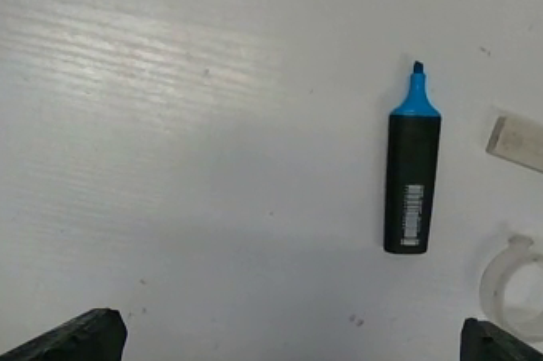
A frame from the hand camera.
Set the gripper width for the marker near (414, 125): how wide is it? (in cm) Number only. 2.5
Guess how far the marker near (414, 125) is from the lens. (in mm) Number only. 319
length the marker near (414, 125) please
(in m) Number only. 0.099
